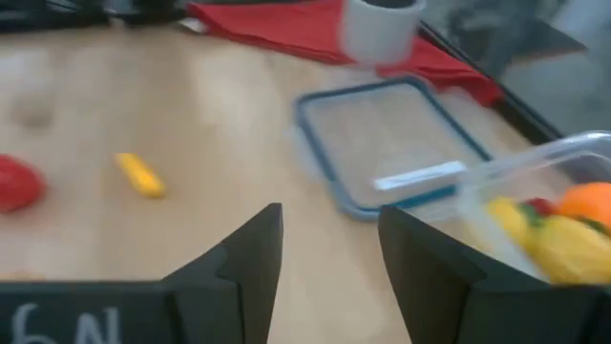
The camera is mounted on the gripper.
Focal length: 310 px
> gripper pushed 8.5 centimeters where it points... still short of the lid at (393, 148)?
yes
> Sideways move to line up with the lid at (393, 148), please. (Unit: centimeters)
7.9 centimeters right, roughly.
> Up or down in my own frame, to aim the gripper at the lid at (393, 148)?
Shift down.
